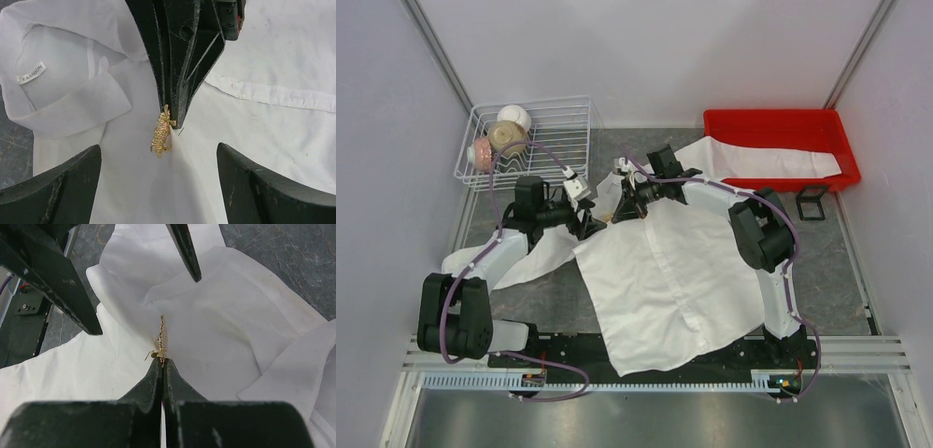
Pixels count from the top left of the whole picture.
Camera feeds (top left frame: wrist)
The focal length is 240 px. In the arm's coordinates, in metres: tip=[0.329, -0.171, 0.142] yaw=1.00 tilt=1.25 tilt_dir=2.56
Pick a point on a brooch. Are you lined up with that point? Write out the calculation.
Brooch: at (161, 134)
Going straight down, the gripper lands at: (158, 178)
Gap right in the picture ≈ 0.002 m
Gap up in the picture ≈ 0.019 m
Picture right, in the arm's axes = (cos(yaw), sin(yaw)) = (cos(1.00), sin(1.00)) = (0.540, 0.841)
Picture up, in the arm's axes = (-sin(yaw), cos(yaw)) = (-0.841, 0.540)
Move = gap right × picture right + gap up × picture up = 0.002 × (0.540, 0.841) + 0.019 × (-0.841, 0.540) = (-0.015, 0.012) m
New position = tip + move = (0.329, -0.171) + (-0.015, 0.012) = (0.314, -0.159) m
Distance to move = √((-0.015)² + 0.012²) = 0.019 m
Lined up (within 0.02 m)? 0.019 < 0.02, so yes
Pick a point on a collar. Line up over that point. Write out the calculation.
Collar: at (77, 108)
Going straight down, the gripper lands at: (158, 178)
Gap right in the picture ≈ -0.091 m
Gap up in the picture ≈ 0.073 m
Picture right, in the arm's axes = (cos(yaw), sin(yaw)) = (cos(1.00), sin(1.00)) = (0.540, 0.841)
Picture up, in the arm's axes = (-sin(yaw), cos(yaw)) = (-0.841, 0.540)
Move = gap right × picture right + gap up × picture up = -0.091 × (0.540, 0.841) + 0.073 × (-0.841, 0.540) = (-0.111, -0.037) m
New position = tip + move = (0.329, -0.171) + (-0.111, -0.037) = (0.218, -0.208) m
Distance to move = √((-0.111)² + (-0.037)²) = 0.117 m
Already lined up (within 0.02 m)? 0.117 ≥ 0.02, so no
